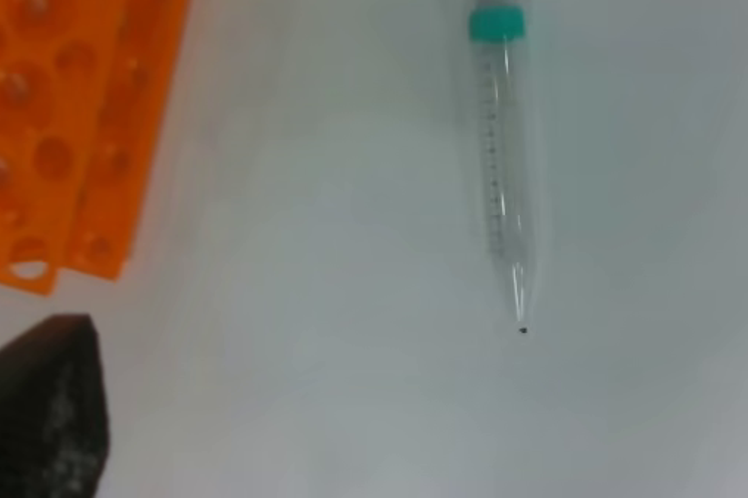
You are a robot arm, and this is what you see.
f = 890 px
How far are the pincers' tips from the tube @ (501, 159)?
About 0.235 m from the tube @ (501, 159).
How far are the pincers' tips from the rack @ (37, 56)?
About 0.261 m from the rack @ (37, 56).
